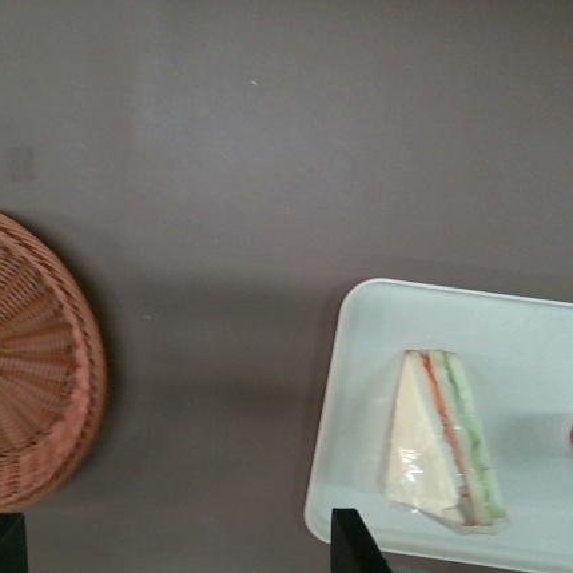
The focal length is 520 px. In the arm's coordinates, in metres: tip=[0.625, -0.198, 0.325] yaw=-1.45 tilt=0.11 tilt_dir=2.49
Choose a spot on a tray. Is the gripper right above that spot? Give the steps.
Tray: at (557, 347)
Spot straight below the gripper: (225, 301)
Error right in the picture ~ 0.293 m
Error up in the picture ~ -0.038 m
Picture right, in the arm's axes = (cos(yaw), sin(yaw)) = (cos(-1.45), sin(-1.45)) = (0.121, -0.993)
Picture up, in the arm's axes = (-sin(yaw), cos(yaw)) = (0.993, 0.121)
Move = error right * picture right + error up * picture up = 0.293 * (0.121, -0.993) + (-0.038) * (0.993, 0.121) = (-0.002, -0.296) m
New position = tip + move = (0.625, -0.198) + (-0.002, -0.296) = (0.623, -0.494) m
Distance to move = sqrt((-0.002)**2 + (-0.296)**2) = 0.296 m
Lined up (within 0.02 m)? 0.296 >= 0.02, so no
